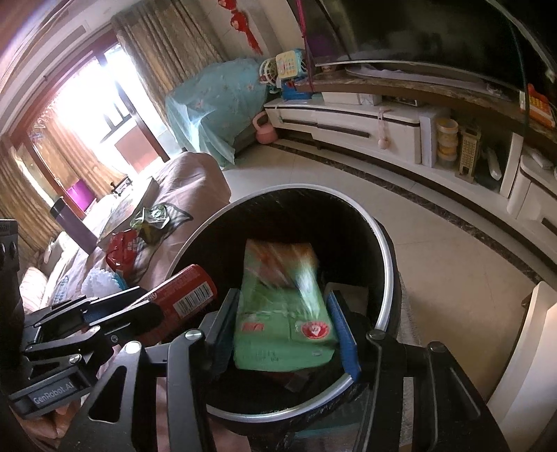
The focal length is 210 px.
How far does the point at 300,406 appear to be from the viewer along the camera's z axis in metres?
0.083

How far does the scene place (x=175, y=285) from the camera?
147 mm

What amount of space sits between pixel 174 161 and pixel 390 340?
25.52 inches

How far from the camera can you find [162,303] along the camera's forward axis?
135mm

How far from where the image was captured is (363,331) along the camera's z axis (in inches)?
3.09

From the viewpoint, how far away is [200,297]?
0.512 feet

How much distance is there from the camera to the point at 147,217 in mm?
287

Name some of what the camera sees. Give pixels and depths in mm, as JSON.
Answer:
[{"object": "green milk carton", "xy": [284, 309], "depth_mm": 96}, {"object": "bin", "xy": [386, 257], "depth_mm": 117}]

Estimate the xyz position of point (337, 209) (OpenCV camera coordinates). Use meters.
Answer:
(0.046, -0.025, 0.176)

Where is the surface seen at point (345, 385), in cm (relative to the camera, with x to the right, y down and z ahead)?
(3.1, 7.2, 8.4)

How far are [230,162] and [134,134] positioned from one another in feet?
8.268

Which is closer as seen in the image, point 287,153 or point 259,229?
point 259,229

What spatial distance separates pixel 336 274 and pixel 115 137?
398.3cm

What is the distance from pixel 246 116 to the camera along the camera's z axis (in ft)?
4.540

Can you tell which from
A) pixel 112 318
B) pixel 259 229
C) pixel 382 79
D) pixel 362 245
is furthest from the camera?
pixel 382 79

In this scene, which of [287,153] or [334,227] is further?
[287,153]

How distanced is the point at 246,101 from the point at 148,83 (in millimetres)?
1261

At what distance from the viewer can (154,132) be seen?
188.9 cm
